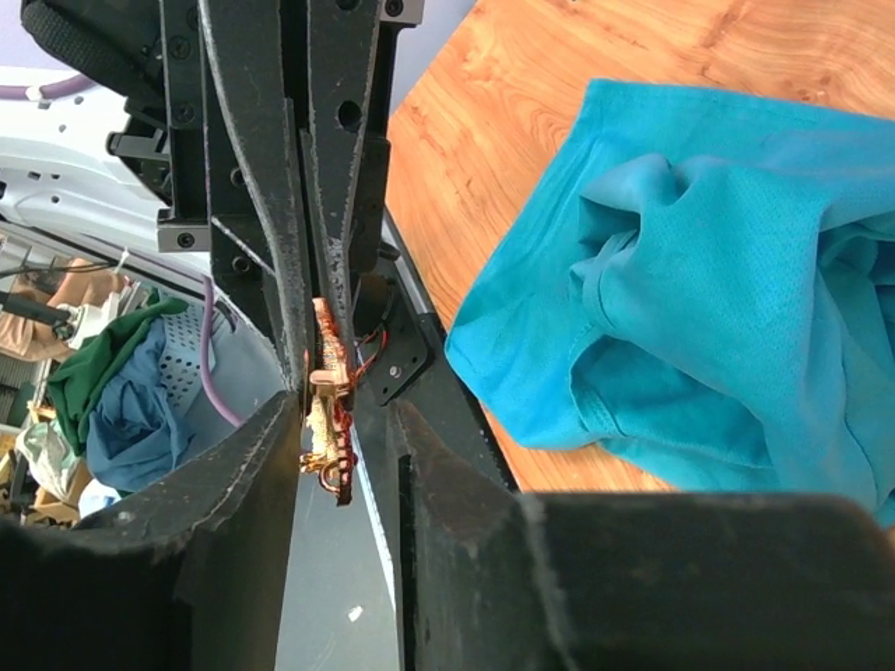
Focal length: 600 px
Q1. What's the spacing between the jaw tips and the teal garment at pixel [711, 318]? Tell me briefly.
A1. The teal garment at pixel [711, 318] is located 5.5 inches from the end effector's fingertips.

